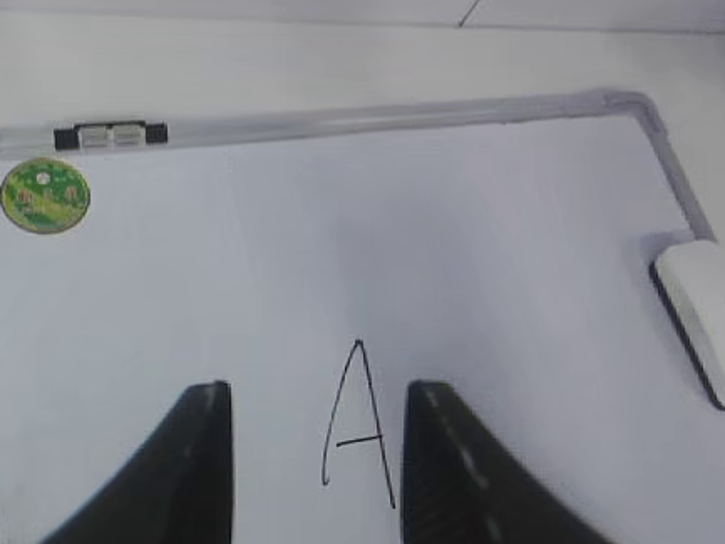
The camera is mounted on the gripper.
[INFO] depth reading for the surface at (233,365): 20.4 inches
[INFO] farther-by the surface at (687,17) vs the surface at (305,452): 10.9 inches
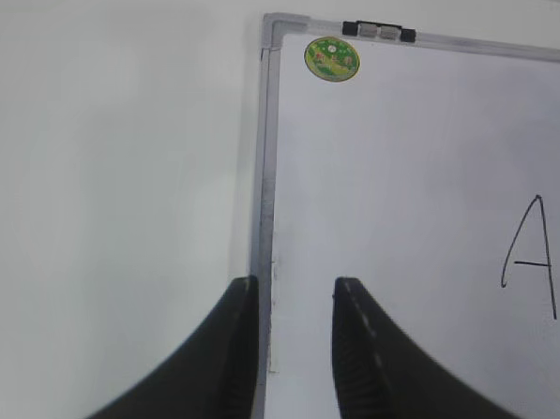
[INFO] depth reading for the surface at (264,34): 17.2 inches
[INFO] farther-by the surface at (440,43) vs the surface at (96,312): 5.1 inches
